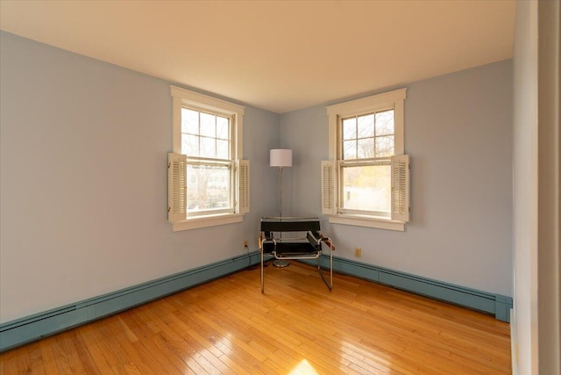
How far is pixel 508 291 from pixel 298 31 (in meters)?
2.95

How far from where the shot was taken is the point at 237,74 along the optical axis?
270cm

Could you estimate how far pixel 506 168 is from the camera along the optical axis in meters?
2.36

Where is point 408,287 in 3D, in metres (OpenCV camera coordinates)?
(1.48, 1.15, 2.94)

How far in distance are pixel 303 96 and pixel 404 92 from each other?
1.21 metres

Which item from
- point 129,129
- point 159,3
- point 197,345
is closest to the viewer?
point 159,3

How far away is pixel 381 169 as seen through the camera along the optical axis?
320 cm

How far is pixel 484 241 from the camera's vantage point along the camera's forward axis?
2.49 m

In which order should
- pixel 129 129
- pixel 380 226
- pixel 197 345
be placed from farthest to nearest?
pixel 380 226 → pixel 129 129 → pixel 197 345

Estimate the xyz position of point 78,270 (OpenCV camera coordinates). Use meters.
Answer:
(-1.80, 0.73, 2.27)

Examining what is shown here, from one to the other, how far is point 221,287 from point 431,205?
8.57 ft

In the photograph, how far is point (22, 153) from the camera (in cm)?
200

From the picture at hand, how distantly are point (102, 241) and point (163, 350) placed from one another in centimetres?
117

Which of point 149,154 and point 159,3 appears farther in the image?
point 149,154

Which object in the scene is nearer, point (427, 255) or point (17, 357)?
point (17, 357)

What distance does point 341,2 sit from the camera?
1648mm

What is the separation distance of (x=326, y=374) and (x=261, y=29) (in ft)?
8.20

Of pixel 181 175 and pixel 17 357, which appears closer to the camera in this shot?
pixel 17 357

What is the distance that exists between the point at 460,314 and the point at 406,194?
1.26m

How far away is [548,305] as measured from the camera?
1.18ft

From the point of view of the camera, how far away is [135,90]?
8.59ft

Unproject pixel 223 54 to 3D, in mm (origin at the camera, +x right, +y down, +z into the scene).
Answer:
(-509, -1191, 2295)

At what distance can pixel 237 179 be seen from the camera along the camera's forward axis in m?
3.61
